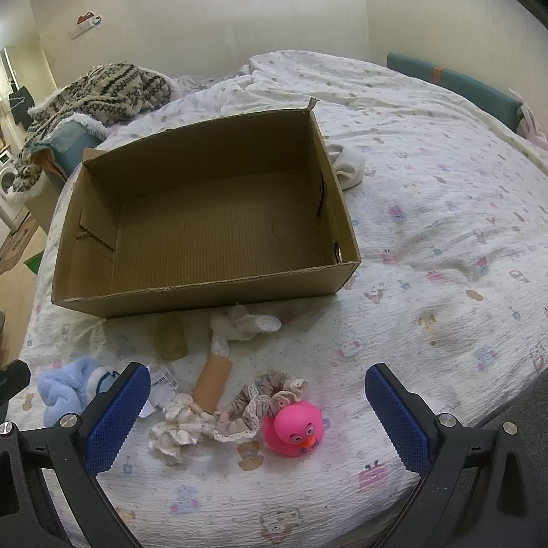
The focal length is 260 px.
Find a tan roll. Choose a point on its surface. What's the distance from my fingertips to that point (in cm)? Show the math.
Where the fingertips would meet: at (261, 363), depth ≈ 12.9 cm
Tan roll: at (210, 385), depth ≈ 21.0 cm
Ahead = object depth - fingertip depth = 21.0 - 12.9 = 8.1 cm
Right of the fingertips ≈ -4.3 cm
Down from the fingertips ≈ 4.3 cm
Distance = sqrt(ahead^2 + right^2 + down^2) = sqrt(8.1^2 + (-4.3)^2 + 4.3^2) = 10.1 cm
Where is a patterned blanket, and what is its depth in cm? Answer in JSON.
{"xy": [114, 92], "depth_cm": 58.9}
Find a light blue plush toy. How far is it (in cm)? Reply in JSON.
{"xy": [67, 389], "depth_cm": 17.1}
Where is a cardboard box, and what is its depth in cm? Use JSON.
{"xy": [219, 212], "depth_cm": 31.1}
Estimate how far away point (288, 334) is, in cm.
23.3
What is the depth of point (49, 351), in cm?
25.5
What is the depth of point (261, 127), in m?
0.24
